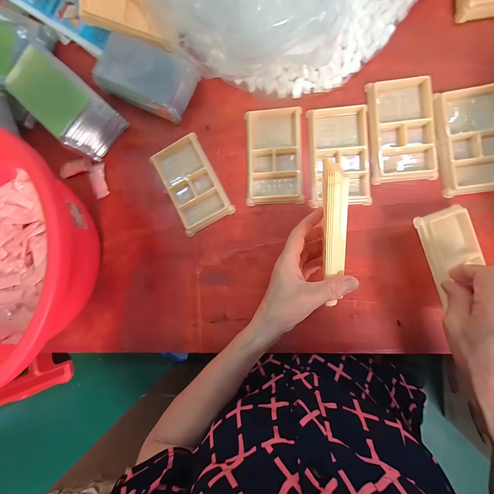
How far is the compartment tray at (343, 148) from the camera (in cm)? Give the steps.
Opposite edges: (345, 106), (350, 204)
Physical size: about 13.5 cm
Apparent size = sqrt((350 - 345)^2 + (204 - 106)^2) = 98 px
Focal length: about 230 px
Depth = focal length * physical size / apparent size = 230 * 13.5 / 98 = 31.7 cm
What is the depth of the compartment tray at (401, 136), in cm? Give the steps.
Opposite edges: (398, 79), (406, 181)
Physical size: about 13.6 cm
Apparent size = sqrt((406 - 398)^2 + (181 - 79)^2) = 102 px
Depth = focal length * physical size / apparent size = 230 * 13.6 / 102 = 30.7 cm
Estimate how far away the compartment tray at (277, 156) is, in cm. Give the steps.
Opposite edges: (272, 109), (275, 203)
Physical size: about 13.4 cm
Apparent size = sqrt((275 - 272)^2 + (203 - 109)^2) = 94 px
Depth = focal length * physical size / apparent size = 230 * 13.4 / 94 = 32.8 cm
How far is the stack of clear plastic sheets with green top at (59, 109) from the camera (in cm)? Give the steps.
Opposite edges: (16, 61), (110, 147)
Physical size: about 18.3 cm
Apparent size = sqrt((110 - 16)^2 + (147 - 61)^2) = 127 px
Depth = focal length * physical size / apparent size = 230 * 18.3 / 127 = 33.1 cm
